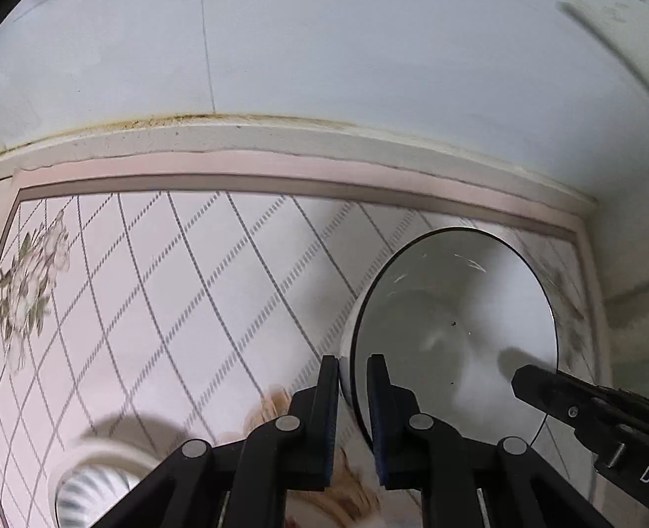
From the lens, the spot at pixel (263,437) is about 67 mm away.
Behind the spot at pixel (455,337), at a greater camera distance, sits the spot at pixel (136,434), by 49 mm.
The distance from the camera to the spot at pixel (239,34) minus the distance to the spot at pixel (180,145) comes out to -98 mm.
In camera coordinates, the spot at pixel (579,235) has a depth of 357 mm.
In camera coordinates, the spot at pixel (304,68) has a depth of 245 mm.
